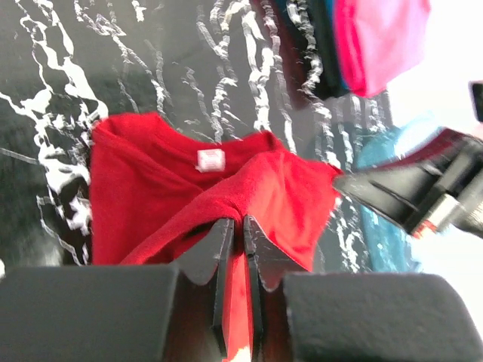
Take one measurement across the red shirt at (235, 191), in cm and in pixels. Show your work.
Real span ≈ 22.3 cm
Edges: (90, 187), (336, 194)
Span in pixels = √((336 − 90)² + (194 − 187)²) = 246 px
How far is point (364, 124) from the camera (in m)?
0.531
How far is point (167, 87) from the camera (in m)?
0.266
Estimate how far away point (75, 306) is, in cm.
3.1
